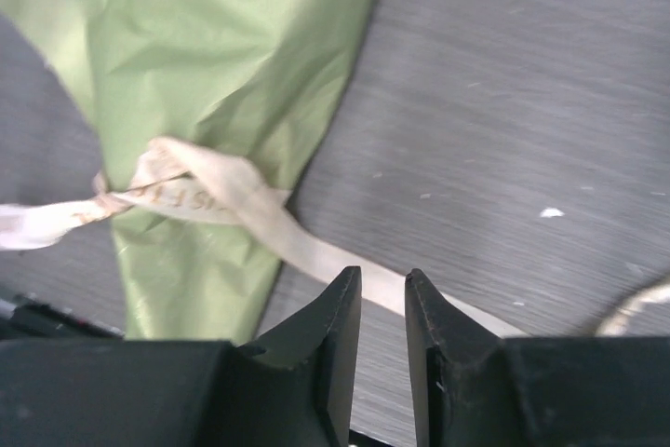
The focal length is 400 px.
how much distance between gripper fingers and the cream fabric ribbon
=> approx 103mm
Should you shift left or right to be lined up with the green paper at [220, 74]?
=> It's left for the green paper at [220, 74].
How far does the hand need to go straight ahead to be even with the green paper at [220, 74]?
=> Around 103mm to go.
